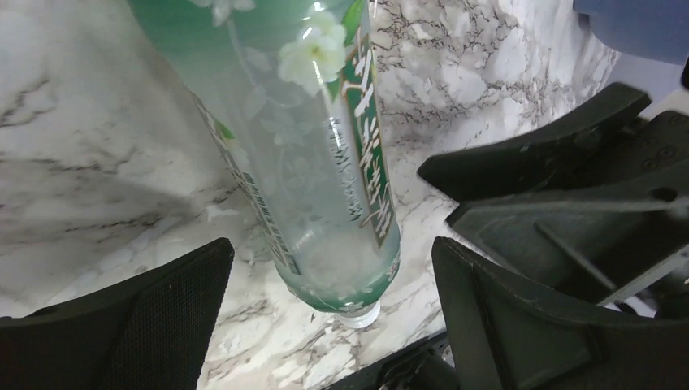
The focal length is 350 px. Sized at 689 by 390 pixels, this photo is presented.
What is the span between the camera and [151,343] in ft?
0.282

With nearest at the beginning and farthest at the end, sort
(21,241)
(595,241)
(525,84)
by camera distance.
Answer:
(21,241) < (595,241) < (525,84)

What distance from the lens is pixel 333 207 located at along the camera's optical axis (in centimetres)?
12.5

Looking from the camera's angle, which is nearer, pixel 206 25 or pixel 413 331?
pixel 206 25

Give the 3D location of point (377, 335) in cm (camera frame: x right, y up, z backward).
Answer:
(3.0, -13.9, -35.9)

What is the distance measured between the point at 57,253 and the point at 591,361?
15.9cm

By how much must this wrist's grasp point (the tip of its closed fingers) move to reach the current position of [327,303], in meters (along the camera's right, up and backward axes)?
(-0.002, -0.029, -0.013)

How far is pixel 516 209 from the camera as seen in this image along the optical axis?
13.8 centimetres

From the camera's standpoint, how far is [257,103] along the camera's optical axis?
9.3 cm

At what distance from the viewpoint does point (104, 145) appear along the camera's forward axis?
0.120 metres

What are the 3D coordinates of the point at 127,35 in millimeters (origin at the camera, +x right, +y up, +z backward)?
(-70, 53, -112)

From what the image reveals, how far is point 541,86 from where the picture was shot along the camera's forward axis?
38.4cm

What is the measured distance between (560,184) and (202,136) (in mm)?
183

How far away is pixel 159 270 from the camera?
0.331ft

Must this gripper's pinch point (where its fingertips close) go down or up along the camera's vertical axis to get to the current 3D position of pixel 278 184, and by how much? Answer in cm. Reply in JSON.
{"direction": "up", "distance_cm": 2.3}

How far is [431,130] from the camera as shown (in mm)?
264

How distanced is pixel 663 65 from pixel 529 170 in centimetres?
59.8

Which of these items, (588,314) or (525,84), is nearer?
(588,314)

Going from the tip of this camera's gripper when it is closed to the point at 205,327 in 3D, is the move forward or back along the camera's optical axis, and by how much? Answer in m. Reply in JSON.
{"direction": "back", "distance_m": 0.030}

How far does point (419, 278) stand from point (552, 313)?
31.1 cm

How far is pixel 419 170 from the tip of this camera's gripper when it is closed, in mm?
59

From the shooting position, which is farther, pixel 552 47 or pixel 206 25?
pixel 552 47

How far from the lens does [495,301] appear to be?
0.092 metres

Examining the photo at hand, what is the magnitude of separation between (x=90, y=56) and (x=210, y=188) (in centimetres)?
6.5

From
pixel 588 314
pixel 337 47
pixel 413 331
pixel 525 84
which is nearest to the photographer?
pixel 588 314

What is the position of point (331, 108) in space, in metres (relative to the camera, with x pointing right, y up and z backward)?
(-0.005, 0.026, -0.099)

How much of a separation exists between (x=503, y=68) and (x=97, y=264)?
1.042ft
